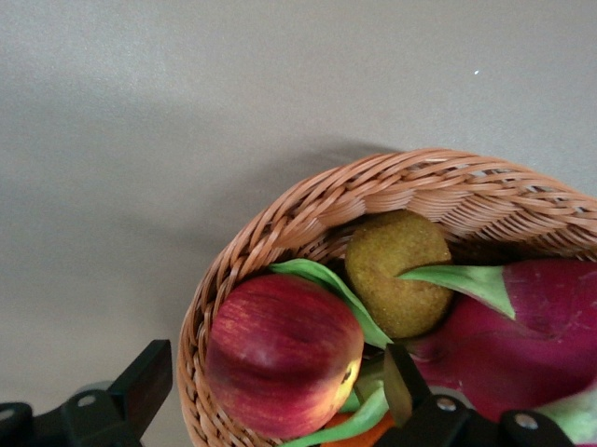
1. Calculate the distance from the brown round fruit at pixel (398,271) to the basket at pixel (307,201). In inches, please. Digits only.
2.2
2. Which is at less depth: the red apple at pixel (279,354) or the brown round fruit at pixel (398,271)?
red apple
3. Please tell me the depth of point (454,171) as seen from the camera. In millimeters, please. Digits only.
163
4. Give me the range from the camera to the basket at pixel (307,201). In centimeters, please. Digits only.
16.3
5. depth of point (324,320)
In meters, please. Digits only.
0.154
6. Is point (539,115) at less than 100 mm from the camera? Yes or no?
no
